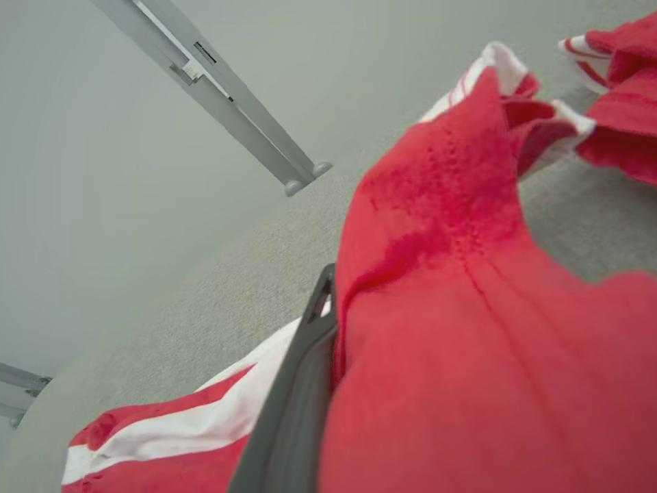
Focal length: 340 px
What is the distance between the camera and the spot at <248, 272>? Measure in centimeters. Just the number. 29.4
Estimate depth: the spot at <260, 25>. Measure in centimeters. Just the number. 47.5
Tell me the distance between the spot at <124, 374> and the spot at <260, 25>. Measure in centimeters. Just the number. 47.4
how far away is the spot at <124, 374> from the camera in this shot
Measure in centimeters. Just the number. 32.4
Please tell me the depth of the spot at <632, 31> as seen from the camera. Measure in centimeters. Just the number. 13.5
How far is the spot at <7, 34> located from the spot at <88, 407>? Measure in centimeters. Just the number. 52.1
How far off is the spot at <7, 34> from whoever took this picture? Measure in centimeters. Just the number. 45.3
